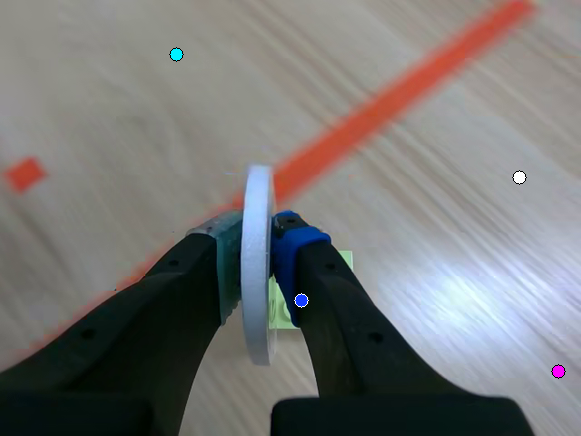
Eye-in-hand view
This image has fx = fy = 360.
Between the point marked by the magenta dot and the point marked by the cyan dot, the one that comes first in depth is the point marked by the magenta dot.
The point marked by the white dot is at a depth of 8.2in.
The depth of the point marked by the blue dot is 4.0in.
